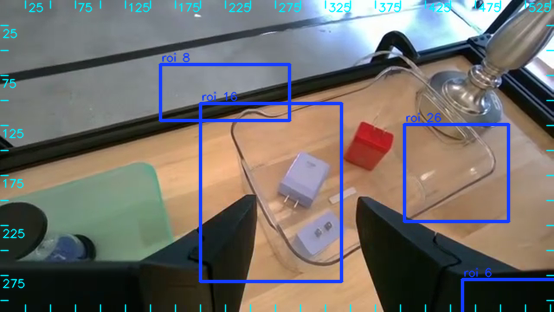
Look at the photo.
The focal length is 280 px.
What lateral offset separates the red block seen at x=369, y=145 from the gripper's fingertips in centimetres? right: 10.2 centimeters
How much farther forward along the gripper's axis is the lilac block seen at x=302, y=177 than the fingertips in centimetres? 21.7 centimeters
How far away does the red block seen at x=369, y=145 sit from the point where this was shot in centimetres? 35.3 centimeters
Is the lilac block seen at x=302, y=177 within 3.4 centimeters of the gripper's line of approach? no
